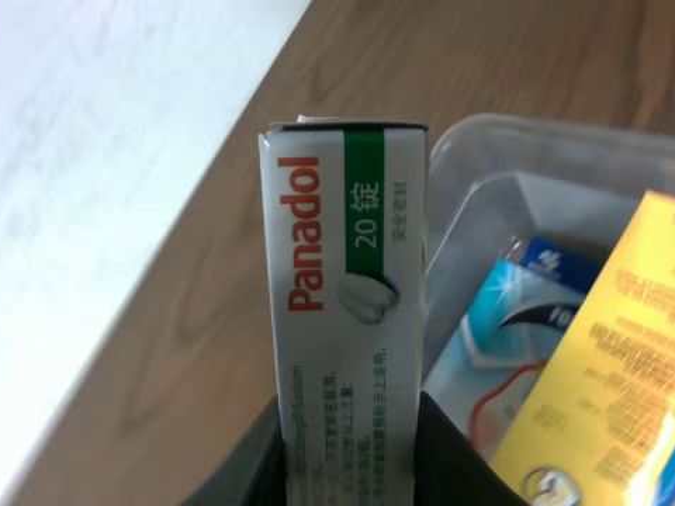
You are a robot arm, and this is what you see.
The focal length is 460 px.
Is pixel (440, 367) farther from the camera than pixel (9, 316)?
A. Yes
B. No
B.

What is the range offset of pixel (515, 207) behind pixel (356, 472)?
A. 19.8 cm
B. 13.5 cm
B.

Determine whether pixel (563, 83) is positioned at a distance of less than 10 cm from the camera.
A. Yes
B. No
B.

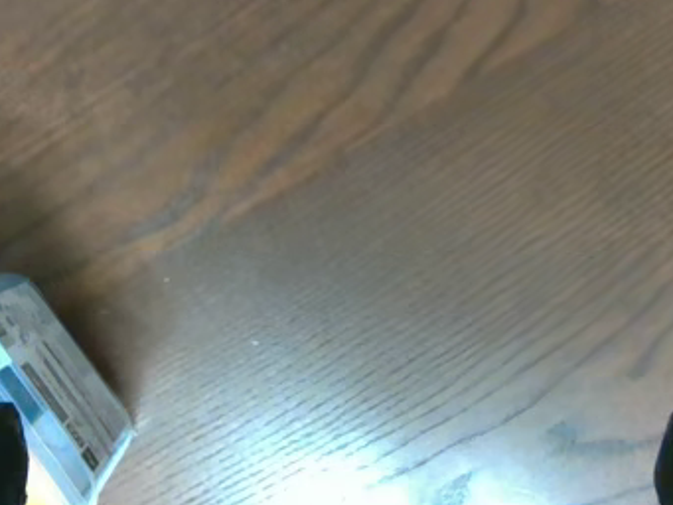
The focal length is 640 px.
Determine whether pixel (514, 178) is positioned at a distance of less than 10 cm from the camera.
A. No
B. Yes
A.

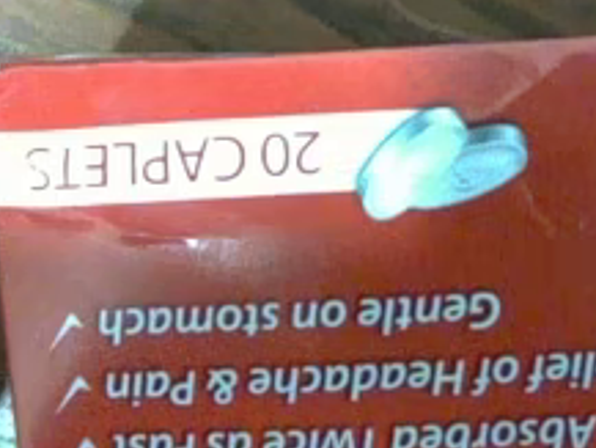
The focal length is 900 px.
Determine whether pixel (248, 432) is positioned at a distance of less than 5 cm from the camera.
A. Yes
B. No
B.

